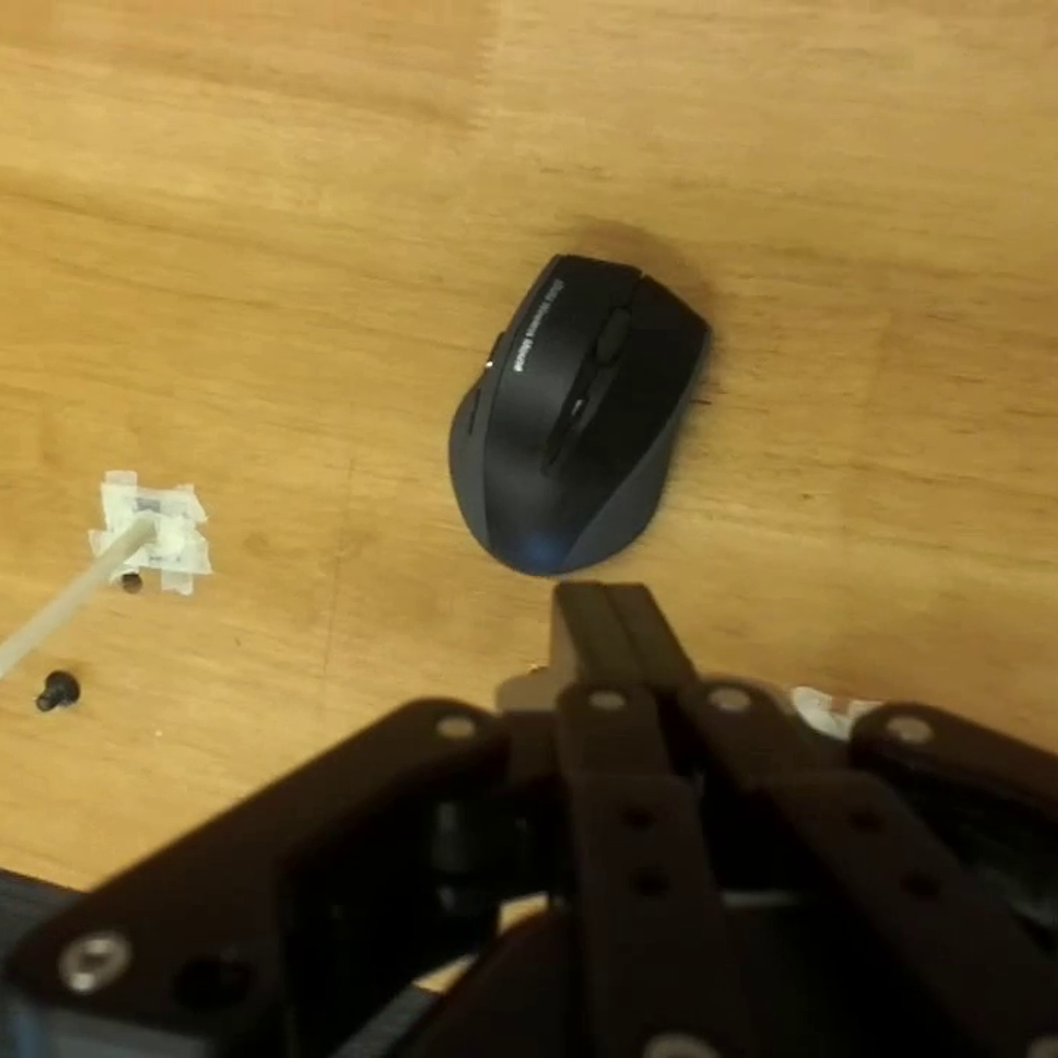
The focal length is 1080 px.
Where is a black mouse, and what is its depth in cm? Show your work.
Pixel: (582, 441)
Edges: (497, 561), (659, 283)
Size in pixels = √((659 − 497)² + (561 − 283)²) = 322 px
True size ≈ 10.3 cm
Depth = focal length × true size / size in pixels = 1080 × 10.3 / 322 = 34.5 cm
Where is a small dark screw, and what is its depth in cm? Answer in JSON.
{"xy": [58, 691], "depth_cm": 43.2}
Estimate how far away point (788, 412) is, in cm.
33.8
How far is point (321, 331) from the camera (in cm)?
36.5
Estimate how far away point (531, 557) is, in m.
0.354
